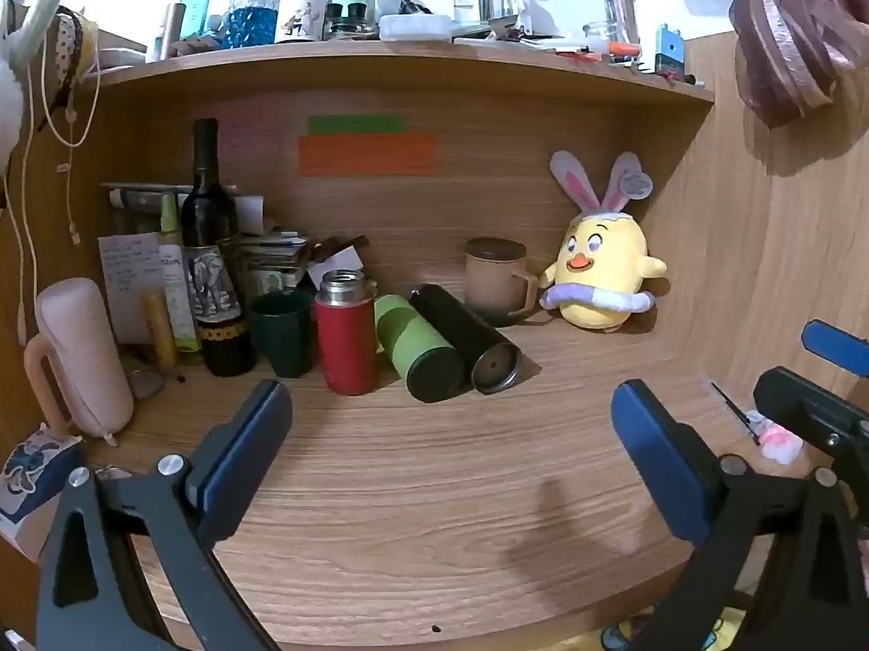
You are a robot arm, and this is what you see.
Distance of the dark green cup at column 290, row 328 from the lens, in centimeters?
approximately 38.2 centimeters
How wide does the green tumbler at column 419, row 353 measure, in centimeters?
approximately 6.0 centimeters
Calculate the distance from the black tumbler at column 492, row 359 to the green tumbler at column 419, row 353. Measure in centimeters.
approximately 8.3 centimeters
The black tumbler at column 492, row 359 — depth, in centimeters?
approximately 40.5 centimeters
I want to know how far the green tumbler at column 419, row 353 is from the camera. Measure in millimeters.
approximately 371 millimeters
